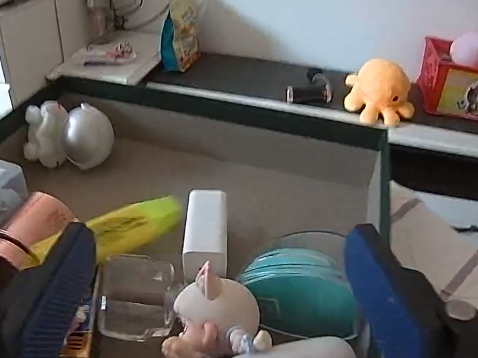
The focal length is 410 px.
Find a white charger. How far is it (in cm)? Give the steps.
Pixel: (205, 222)
Edges: (184, 236), (226, 236)
Apparent size = 226 - 184 = 42 px
True size ≈ 2.2 cm
Depth = focal length * true size / apparent size = 410 * 2.2 / 42 = 21.5 cm
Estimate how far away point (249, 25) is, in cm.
129.0
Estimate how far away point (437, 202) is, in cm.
96.1
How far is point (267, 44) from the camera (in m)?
1.30
